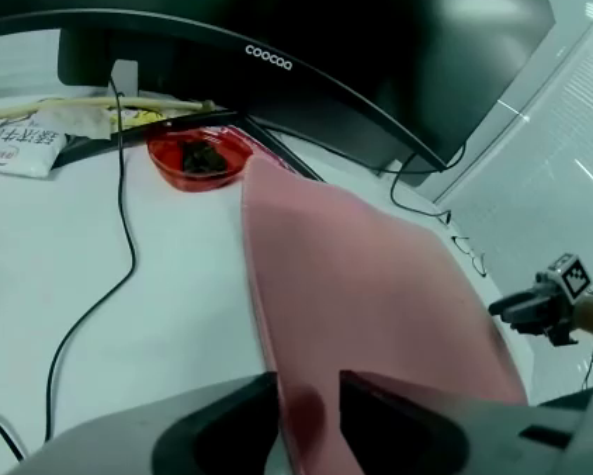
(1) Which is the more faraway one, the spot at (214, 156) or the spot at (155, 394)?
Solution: The spot at (214, 156)
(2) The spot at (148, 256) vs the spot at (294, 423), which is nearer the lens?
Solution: The spot at (294, 423)
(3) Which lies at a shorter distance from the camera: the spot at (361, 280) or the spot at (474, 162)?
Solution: The spot at (361, 280)
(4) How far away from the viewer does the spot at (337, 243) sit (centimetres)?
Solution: 18.6cm
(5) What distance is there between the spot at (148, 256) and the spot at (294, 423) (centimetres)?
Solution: 12.6cm
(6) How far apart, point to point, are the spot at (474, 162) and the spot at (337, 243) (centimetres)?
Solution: 75.8cm
